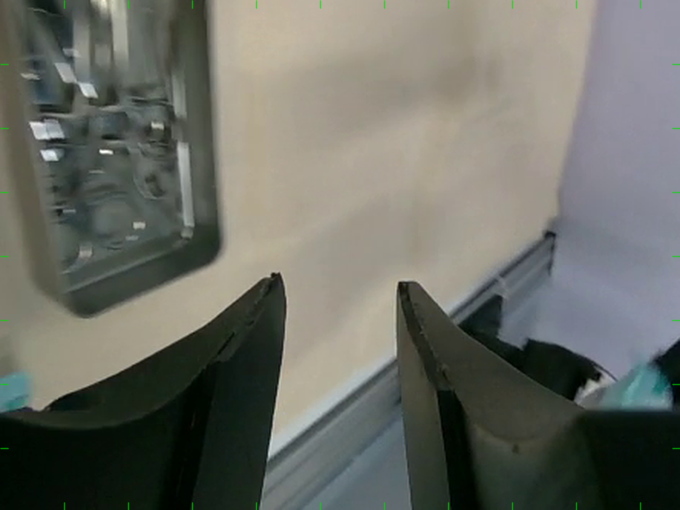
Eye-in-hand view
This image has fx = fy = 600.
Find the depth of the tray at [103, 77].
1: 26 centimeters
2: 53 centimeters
1
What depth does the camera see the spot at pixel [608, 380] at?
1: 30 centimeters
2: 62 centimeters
2
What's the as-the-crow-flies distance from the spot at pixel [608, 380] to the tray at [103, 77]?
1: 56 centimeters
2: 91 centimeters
1
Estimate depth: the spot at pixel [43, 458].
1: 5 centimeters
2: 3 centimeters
1
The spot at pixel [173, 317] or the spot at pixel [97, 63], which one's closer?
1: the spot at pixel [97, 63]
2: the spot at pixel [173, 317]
1
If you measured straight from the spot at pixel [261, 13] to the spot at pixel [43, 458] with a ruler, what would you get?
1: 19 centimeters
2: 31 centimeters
2
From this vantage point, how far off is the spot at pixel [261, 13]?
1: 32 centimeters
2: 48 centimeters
1
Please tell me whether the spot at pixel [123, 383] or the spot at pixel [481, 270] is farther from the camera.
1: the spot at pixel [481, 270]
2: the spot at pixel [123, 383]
1
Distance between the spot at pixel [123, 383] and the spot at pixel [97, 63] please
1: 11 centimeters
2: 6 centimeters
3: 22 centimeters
3
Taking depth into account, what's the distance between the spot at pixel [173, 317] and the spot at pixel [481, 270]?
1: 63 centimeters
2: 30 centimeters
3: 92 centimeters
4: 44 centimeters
4
